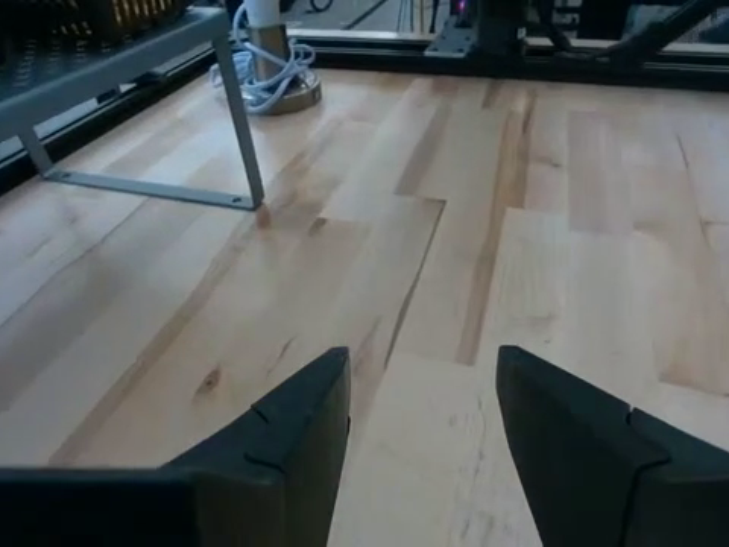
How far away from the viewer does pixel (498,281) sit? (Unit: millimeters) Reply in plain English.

I'd say 299 millimetres.

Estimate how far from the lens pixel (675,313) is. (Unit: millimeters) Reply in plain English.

Approximately 268 millimetres.

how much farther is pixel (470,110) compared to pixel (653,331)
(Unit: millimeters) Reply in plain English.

Close to 248 millimetres.

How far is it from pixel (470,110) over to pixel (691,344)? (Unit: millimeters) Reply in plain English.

Close to 335 millimetres.

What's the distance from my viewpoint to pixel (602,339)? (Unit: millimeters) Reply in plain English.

The camera is 258 millimetres from pixel (602,339).

